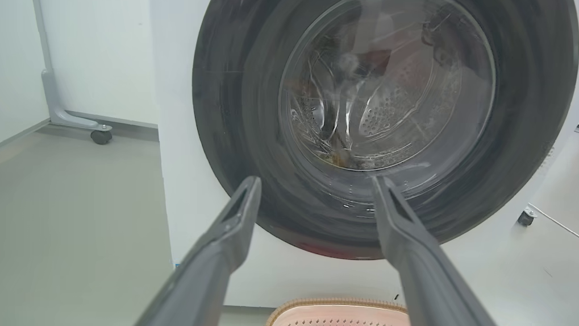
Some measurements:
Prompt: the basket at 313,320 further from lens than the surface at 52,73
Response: no

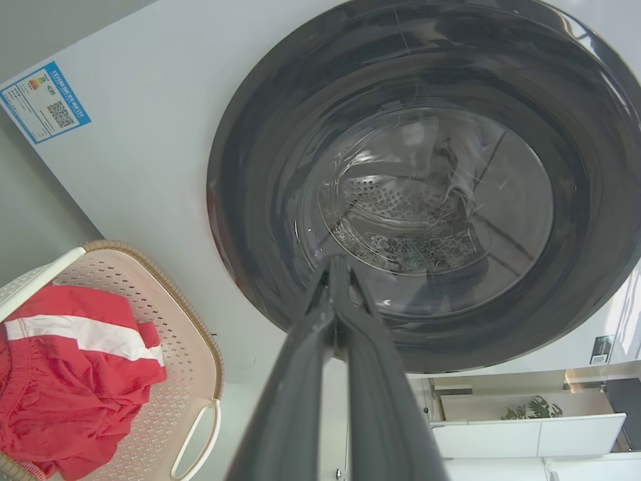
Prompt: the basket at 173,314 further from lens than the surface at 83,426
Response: yes

